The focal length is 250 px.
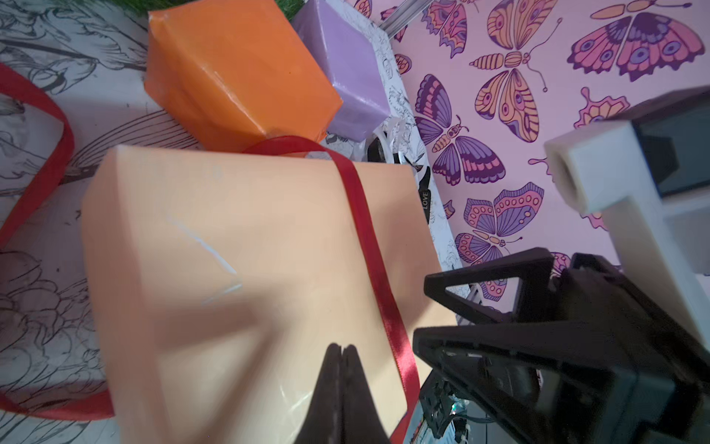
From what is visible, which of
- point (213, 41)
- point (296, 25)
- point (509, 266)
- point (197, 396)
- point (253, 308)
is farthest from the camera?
point (296, 25)

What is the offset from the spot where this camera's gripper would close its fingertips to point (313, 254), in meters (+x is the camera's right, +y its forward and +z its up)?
(-0.016, 0.039, 0.032)

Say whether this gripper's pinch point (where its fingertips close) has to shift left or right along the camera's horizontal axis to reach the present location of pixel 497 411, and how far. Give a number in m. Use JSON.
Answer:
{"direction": "right", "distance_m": 0.077}

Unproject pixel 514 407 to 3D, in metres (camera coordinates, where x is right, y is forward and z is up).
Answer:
(0.086, 0.124, -0.088)

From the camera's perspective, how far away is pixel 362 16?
0.610 metres

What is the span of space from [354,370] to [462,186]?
69.7 centimetres

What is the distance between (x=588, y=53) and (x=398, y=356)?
685 millimetres

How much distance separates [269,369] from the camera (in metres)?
0.103

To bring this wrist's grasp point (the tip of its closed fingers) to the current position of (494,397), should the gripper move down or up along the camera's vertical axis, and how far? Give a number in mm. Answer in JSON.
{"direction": "down", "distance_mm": 35}

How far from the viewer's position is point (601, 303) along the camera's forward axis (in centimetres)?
11.6

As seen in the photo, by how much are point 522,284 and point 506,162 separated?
553 millimetres

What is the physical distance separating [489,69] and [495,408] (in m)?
0.701

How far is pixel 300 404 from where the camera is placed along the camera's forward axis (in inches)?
4.26

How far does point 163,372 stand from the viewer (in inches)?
3.16

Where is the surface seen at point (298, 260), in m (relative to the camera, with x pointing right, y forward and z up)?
(-0.023, 0.126, -0.020)

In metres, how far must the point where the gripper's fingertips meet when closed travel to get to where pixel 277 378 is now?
0.032

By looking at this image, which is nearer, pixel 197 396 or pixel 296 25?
pixel 197 396

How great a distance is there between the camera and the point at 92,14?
204mm

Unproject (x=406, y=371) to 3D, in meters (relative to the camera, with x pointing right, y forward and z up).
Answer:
(0.042, 0.165, -0.096)

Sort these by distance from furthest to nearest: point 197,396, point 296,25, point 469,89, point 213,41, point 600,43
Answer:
point 469,89 > point 600,43 > point 296,25 > point 213,41 > point 197,396

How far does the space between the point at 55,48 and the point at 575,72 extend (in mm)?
781

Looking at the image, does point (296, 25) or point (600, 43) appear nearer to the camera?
point (296, 25)

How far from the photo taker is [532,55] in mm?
550

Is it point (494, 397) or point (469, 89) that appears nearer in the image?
point (494, 397)

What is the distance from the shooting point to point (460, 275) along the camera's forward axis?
17.6 cm

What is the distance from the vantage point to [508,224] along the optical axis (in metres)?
0.626

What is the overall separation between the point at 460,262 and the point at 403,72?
1.762 ft
